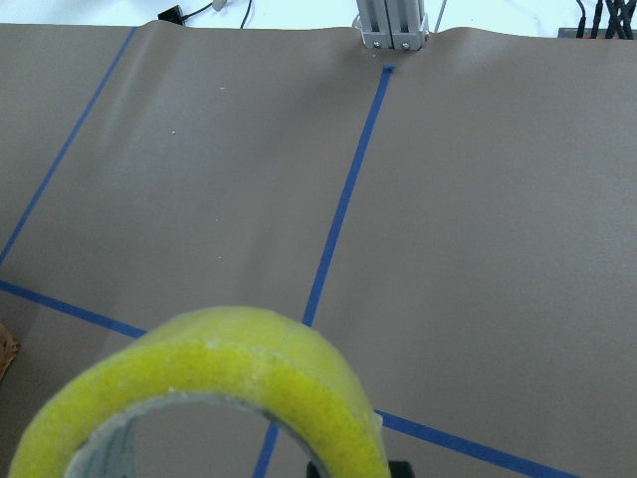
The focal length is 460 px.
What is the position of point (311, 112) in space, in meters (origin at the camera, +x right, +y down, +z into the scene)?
(-0.008, -0.138, 0.506)

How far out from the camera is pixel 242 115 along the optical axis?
0.53 m

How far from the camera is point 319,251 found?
0.43 metres

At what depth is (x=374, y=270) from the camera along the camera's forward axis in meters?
0.41

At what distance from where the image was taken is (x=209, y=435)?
15.43 inches

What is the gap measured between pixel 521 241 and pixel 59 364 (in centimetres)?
45.5

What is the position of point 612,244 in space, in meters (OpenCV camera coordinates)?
(0.235, 0.006, 0.366)

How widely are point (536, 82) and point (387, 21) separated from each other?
16.2cm

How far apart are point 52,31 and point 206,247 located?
1.684 ft

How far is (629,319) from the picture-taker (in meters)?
0.34

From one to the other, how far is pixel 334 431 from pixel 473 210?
1.088 ft

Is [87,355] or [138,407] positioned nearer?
[138,407]

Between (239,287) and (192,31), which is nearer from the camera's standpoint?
(239,287)

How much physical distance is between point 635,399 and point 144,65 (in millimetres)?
647

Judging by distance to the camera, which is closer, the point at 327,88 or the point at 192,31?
the point at 327,88

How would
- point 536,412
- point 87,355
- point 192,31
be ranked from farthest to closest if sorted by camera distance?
point 192,31, point 87,355, point 536,412

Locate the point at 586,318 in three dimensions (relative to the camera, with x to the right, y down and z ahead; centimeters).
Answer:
(20.5, 6.2, 35.0)

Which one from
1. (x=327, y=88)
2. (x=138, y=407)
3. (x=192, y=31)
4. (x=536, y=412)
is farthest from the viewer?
(x=192, y=31)

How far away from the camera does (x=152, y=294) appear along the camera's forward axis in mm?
467

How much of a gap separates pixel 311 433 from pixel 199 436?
0.32 metres

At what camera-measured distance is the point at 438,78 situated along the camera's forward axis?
0.48m

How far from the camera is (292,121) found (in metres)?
0.51

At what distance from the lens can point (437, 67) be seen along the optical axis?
0.48 metres
